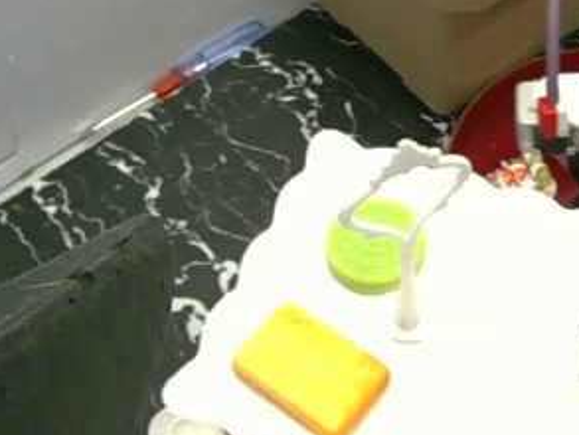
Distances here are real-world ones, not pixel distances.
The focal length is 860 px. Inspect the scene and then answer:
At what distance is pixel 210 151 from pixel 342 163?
361 mm

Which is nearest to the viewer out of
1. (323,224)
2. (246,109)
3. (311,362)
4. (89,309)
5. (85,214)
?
(89,309)

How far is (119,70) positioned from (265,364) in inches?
19.03

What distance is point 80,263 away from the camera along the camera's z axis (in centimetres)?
12.3

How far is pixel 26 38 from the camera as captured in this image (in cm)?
69.6

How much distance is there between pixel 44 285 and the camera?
0.12 m

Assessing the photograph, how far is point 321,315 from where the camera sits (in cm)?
36.4

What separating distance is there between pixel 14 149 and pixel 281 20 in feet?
0.88

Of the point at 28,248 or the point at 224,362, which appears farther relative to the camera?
the point at 28,248

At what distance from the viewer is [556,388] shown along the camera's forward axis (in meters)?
0.33

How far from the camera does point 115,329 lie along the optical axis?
0.427 feet

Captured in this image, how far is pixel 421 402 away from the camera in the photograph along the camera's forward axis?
338mm

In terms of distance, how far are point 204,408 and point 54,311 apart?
0.24m

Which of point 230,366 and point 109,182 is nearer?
point 230,366

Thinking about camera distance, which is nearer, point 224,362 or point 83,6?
point 224,362

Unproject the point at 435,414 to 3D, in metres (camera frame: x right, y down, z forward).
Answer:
(0.057, 0.075, 0.334)

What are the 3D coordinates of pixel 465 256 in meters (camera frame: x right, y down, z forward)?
(0.077, 0.017, 0.371)

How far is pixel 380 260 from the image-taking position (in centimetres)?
37.0

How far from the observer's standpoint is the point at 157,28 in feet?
2.52

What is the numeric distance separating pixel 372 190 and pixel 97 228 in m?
0.38

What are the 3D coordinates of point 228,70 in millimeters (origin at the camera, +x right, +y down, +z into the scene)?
(-54, -136, 796)

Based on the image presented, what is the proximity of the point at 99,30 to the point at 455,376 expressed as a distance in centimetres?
49.8

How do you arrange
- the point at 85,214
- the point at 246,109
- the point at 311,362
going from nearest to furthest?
the point at 311,362 → the point at 85,214 → the point at 246,109
